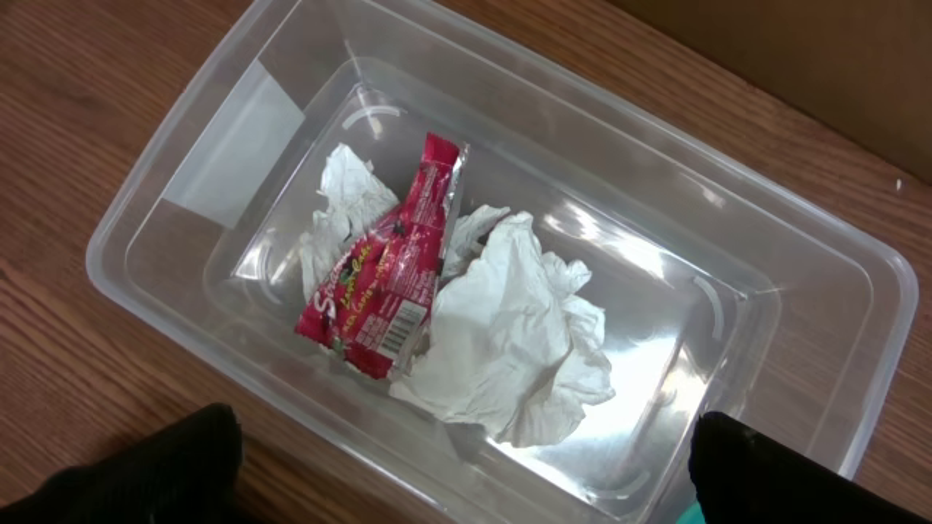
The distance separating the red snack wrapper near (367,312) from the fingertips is 0.18 m.
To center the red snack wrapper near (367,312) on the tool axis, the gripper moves 0.05 m left and 0.07 m down.
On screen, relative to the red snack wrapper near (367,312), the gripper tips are lower.
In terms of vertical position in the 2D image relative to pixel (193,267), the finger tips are further down.
